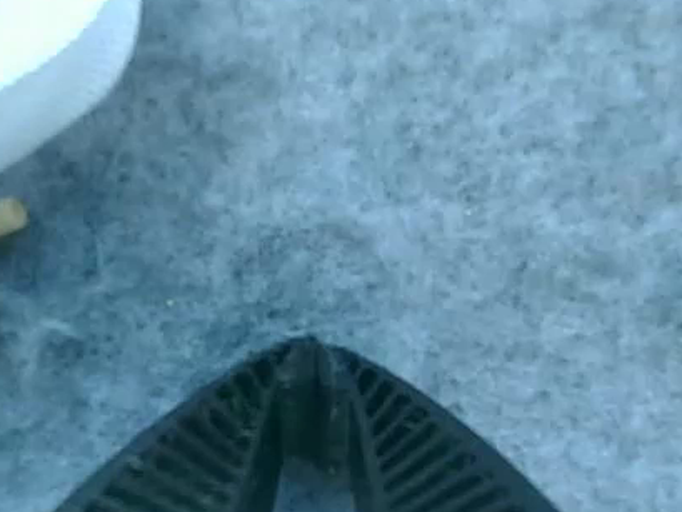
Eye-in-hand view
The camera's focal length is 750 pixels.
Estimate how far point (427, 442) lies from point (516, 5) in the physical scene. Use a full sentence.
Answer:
Taking depth into account, point (516, 5) and point (427, 442) are 3.2 inches apart.
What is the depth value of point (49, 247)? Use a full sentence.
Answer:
From the lens, point (49, 247) is about 5.7 inches away.
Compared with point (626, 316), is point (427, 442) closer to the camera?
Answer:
yes
